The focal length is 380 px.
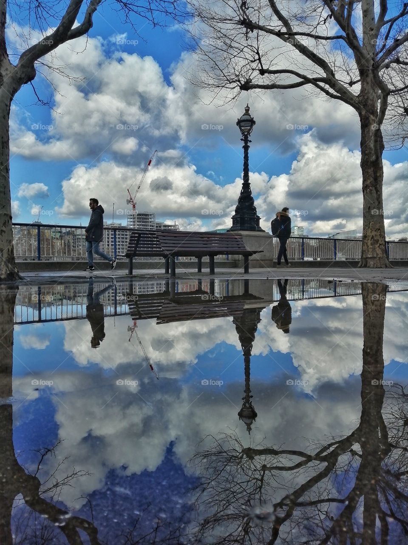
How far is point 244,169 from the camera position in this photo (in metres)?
16.9

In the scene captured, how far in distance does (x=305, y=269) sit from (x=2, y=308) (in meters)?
14.1

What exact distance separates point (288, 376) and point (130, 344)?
3.87 ft

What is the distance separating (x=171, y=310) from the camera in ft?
14.2

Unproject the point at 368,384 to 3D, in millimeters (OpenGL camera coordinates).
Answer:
(798, -542, -1826)

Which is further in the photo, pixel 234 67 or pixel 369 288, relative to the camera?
pixel 234 67

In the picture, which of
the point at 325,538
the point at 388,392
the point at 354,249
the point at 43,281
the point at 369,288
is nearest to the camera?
the point at 325,538

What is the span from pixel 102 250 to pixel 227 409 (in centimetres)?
1120

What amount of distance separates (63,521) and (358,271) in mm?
13657

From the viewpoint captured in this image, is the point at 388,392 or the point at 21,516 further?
the point at 388,392

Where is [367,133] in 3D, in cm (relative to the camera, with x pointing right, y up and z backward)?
(585, 495, -1348)

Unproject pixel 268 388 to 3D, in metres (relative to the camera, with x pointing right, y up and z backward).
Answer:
(0.30, -0.54, -1.75)

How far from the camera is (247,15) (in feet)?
39.9

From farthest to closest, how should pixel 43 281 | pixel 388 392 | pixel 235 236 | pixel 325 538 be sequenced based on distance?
1. pixel 235 236
2. pixel 43 281
3. pixel 388 392
4. pixel 325 538

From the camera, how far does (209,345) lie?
2.59 m

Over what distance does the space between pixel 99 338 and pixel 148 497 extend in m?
2.05

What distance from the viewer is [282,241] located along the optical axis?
1544 centimetres

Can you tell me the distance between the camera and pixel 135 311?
423 cm

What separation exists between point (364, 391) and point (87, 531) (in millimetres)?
1341

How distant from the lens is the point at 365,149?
45.3 ft

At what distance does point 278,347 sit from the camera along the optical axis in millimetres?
2561

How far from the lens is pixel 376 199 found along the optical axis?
1385 cm

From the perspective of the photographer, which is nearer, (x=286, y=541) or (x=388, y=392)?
(x=286, y=541)
